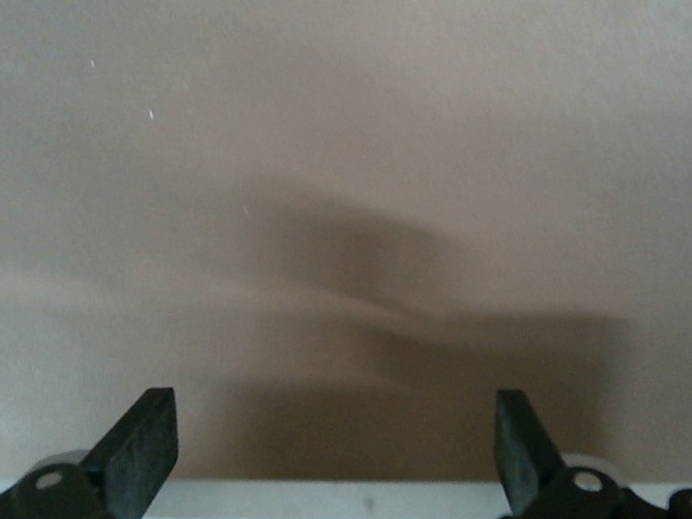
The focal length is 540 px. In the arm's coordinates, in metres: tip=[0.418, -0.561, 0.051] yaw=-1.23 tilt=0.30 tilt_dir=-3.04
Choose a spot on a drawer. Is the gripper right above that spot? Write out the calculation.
Drawer: pixel (337, 511)
Spot straight below the gripper: (354, 314)
Error right in the picture ≈ 0.002 m
Error up in the picture ≈ -0.024 m
Picture right, in the arm's axes = (cos(yaw), sin(yaw)) = (cos(-1.23), sin(-1.23)) = (0.334, -0.942)
Picture up, in the arm's axes = (-sin(yaw), cos(yaw)) = (0.942, 0.334)
Move = error right * picture right + error up * picture up = 0.002 * (0.334, -0.942) + (-0.024) * (0.942, 0.334) = (-0.022, -0.010) m
Goal = tip + move = (0.418, -0.561) + (-0.022, -0.010) = (0.396, -0.571) m
Distance to move = sqrt((-0.022)^2 + (-0.010)^2) = 0.024 m
Lined up (within 0.02 m)? 0.024 >= 0.02, so no
